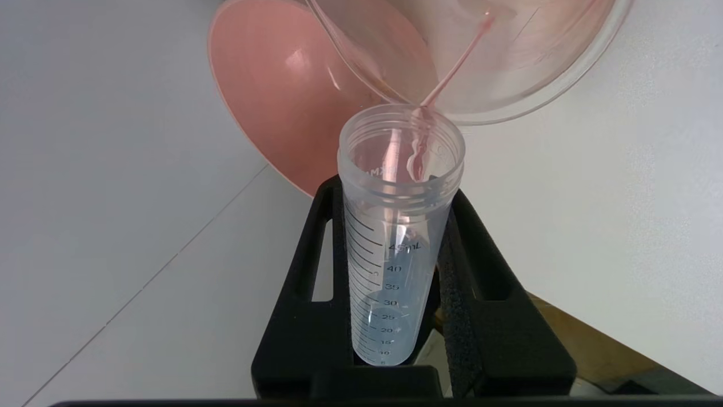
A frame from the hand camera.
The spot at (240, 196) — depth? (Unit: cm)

Looks like 42 centimetres.

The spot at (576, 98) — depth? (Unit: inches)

I'd estimate 8 inches.

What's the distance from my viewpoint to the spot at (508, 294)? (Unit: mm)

Looks like 80 millimetres.

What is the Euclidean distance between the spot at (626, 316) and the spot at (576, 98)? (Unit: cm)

roughly 21 centimetres

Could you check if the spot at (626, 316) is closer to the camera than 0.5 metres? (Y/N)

Y

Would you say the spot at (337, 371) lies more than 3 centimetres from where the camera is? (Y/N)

Y

